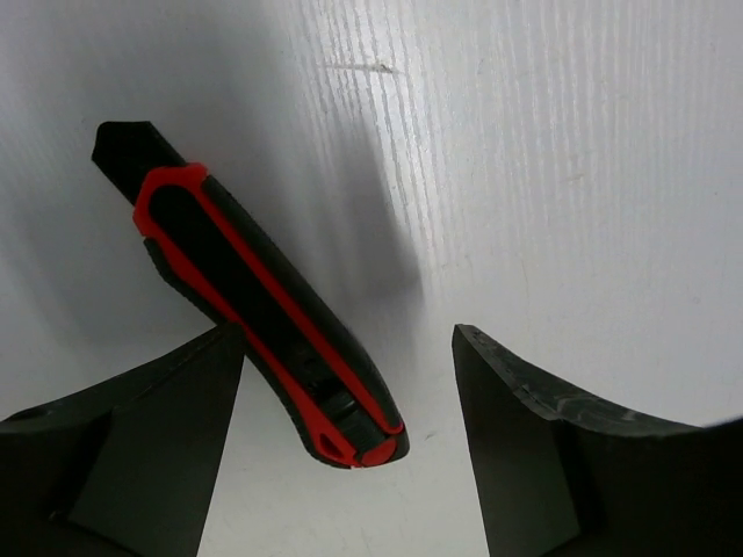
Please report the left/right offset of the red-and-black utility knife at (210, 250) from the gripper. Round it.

4cm to the left.

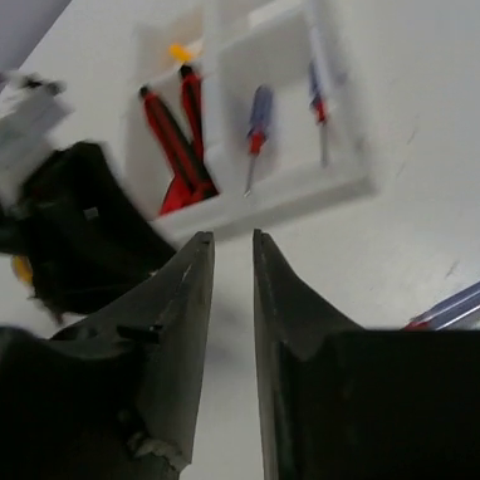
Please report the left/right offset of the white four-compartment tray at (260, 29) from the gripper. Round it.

1cm to the right.

